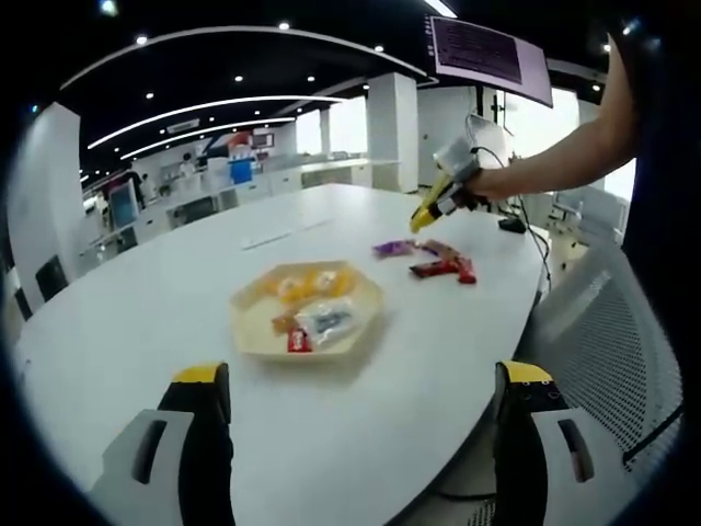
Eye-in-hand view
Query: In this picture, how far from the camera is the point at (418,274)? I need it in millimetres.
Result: 395
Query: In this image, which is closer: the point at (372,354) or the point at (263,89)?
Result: point at (372,354)
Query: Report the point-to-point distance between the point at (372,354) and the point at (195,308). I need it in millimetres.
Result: 314
